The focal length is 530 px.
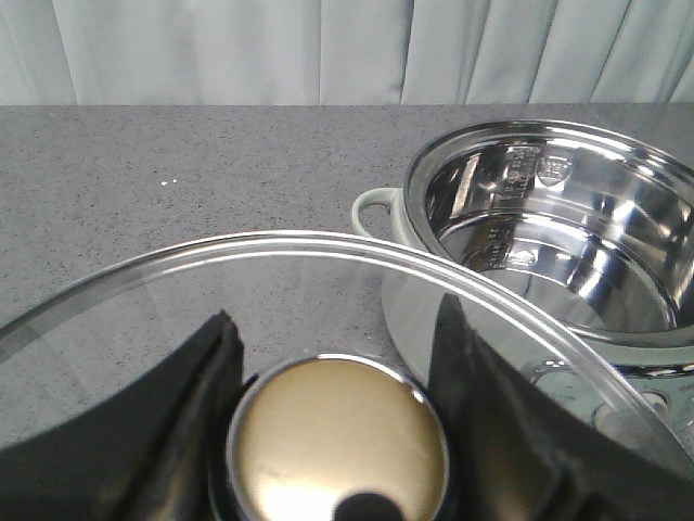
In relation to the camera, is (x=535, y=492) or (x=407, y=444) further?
(x=407, y=444)

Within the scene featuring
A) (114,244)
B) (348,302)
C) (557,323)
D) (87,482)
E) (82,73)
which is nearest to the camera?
(87,482)

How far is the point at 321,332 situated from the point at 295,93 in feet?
1.35

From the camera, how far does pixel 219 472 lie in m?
0.09

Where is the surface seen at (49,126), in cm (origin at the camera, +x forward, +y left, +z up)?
(66.6, 37.1, 13.6)

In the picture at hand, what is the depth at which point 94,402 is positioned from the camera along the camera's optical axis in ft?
1.19

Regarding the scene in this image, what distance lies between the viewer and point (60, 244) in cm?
50.8

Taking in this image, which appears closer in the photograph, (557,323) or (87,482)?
(87,482)

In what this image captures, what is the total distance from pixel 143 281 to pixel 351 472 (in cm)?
11.4

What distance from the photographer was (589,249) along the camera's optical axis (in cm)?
46.4

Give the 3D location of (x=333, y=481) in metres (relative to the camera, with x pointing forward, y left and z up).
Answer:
(0.090, 0.002, -0.041)

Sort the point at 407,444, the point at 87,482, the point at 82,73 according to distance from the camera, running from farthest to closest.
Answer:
the point at 82,73, the point at 407,444, the point at 87,482

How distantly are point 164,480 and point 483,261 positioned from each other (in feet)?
1.43

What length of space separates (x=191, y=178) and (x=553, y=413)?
22.25 inches

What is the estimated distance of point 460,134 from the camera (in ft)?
1.41

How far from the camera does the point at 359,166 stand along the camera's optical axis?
24.97 inches

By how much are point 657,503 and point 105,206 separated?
572 mm

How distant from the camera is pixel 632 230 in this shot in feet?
1.44

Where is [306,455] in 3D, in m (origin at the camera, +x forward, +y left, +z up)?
(0.093, 0.007, -0.038)

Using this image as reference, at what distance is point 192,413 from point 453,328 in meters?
0.06

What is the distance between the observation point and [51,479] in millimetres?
62

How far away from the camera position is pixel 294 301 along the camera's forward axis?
0.42 m

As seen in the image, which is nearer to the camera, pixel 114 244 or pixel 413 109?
pixel 114 244
